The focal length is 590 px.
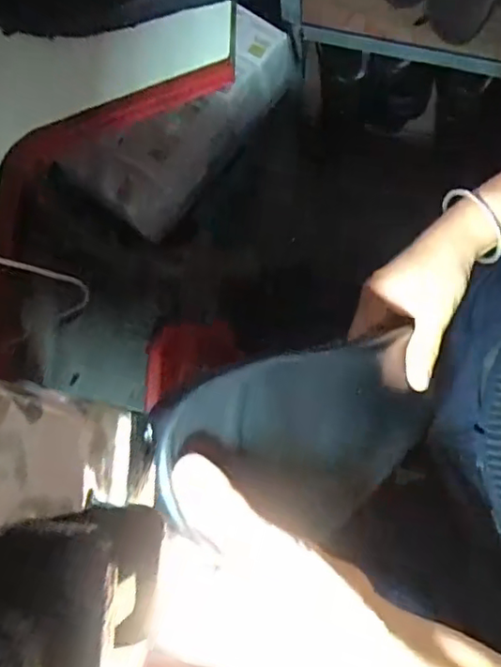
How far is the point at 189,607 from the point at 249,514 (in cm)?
4.9

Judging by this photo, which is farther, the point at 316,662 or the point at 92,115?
the point at 92,115

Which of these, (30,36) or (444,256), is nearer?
(444,256)

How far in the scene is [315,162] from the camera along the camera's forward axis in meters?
0.926

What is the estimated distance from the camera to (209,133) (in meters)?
0.800

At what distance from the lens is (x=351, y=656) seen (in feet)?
0.871

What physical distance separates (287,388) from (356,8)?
74.2 centimetres

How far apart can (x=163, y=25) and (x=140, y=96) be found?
0.216ft

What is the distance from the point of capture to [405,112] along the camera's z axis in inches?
38.17

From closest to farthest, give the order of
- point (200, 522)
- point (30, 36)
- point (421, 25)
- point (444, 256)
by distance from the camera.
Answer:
point (200, 522), point (444, 256), point (30, 36), point (421, 25)

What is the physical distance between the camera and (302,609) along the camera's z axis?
0.263 m

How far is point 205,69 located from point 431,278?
0.799 ft

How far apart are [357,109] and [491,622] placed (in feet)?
2.631

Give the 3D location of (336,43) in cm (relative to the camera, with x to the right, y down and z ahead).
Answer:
(13.1, -44.2, 86.0)

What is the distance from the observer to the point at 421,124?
38.82 inches

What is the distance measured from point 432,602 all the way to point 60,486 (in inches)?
16.80

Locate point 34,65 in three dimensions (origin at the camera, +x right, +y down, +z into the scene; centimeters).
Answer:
(-17.3, -21.5, 46.6)

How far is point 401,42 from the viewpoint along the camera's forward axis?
0.832 meters

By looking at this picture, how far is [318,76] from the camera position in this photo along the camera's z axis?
92.6cm

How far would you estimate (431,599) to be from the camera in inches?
18.28

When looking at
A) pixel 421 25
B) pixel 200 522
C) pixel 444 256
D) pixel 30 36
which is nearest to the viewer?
pixel 200 522

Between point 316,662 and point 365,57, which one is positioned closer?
point 316,662

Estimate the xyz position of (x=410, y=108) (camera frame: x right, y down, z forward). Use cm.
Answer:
(27.2, -38.3, 96.1)
